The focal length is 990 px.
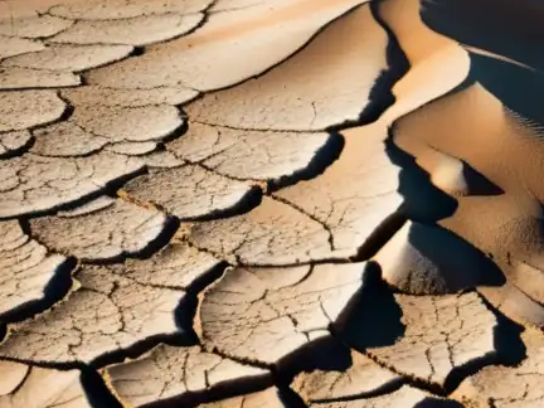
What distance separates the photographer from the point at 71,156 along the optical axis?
11.1 ft

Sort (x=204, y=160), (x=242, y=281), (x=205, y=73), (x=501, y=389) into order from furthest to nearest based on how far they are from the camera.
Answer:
(x=205, y=73)
(x=204, y=160)
(x=242, y=281)
(x=501, y=389)

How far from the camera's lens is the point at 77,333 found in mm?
2476

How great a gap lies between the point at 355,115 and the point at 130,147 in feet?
2.54

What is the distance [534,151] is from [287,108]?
950 millimetres

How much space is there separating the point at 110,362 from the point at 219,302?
336mm

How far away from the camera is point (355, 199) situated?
2.96m

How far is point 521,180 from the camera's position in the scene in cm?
300

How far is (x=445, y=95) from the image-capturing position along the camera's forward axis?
3319 mm

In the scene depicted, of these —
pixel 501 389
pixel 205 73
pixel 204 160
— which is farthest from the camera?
pixel 205 73

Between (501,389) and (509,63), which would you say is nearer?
(501,389)

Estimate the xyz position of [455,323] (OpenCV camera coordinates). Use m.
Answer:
(0.47, 0.30, 2.49)

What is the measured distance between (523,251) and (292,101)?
3.96ft

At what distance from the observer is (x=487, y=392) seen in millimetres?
2231

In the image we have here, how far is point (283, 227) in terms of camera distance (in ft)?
9.48

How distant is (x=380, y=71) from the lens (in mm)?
3719

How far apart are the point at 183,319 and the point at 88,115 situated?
55.5 inches

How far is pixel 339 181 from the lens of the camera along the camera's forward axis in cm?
308

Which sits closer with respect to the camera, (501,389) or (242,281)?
(501,389)

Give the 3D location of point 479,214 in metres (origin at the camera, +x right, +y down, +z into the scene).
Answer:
(0.61, 0.03, 2.87)

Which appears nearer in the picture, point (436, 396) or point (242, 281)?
point (436, 396)

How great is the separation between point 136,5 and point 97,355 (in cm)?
315

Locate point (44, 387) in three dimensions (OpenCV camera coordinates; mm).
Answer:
(-501, 408, 2305)
